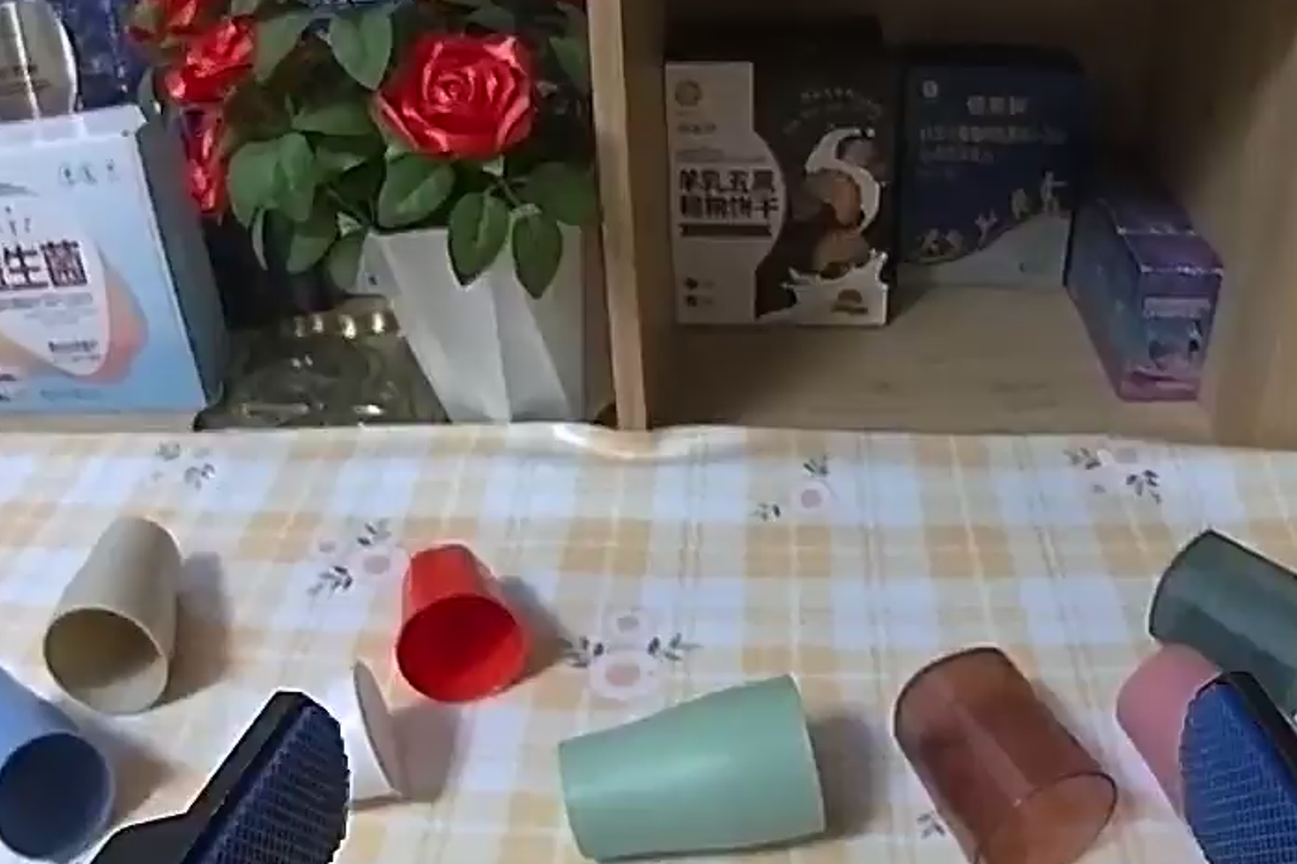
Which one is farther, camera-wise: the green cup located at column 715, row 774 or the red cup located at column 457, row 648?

red cup

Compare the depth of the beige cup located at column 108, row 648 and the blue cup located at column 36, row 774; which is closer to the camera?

blue cup

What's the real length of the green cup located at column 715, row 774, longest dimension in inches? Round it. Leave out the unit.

4

